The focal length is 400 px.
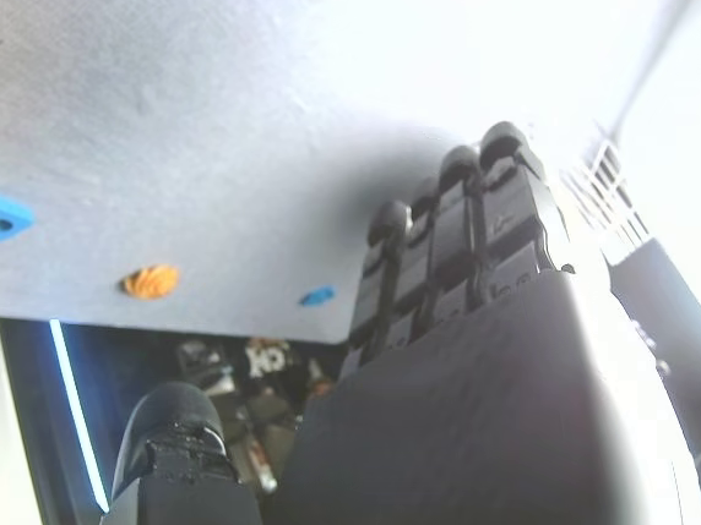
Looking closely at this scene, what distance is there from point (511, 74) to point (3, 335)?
0.67m

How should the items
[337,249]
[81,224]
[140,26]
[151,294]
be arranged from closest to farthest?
[140,26]
[81,224]
[151,294]
[337,249]

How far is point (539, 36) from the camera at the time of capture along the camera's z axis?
0.31 m

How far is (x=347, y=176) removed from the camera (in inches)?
14.17

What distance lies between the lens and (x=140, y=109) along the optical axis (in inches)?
8.57

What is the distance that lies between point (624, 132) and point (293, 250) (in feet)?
1.59

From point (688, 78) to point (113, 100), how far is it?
54.0 cm

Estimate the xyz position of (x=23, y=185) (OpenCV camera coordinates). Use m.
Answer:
(-0.170, -0.040, 0.227)

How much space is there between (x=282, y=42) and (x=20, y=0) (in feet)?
0.35

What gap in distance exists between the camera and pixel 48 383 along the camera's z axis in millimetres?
549

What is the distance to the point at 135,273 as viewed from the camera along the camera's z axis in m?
0.35

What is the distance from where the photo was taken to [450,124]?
0.36 metres

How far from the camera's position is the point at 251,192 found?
0.32m

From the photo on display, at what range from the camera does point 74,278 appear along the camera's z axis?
320 millimetres

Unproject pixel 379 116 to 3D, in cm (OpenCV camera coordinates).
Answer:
(2.2, -10.9, 30.7)

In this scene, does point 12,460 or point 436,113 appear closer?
point 436,113

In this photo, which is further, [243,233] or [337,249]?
[337,249]

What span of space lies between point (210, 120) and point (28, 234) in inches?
5.16

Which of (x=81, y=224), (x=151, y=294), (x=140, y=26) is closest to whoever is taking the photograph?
(x=140, y=26)

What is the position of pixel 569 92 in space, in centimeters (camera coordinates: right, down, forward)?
(22.7, -17.8, 40.8)

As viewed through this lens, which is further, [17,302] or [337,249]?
[337,249]

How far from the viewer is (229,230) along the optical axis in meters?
0.36

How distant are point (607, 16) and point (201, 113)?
13.20 inches
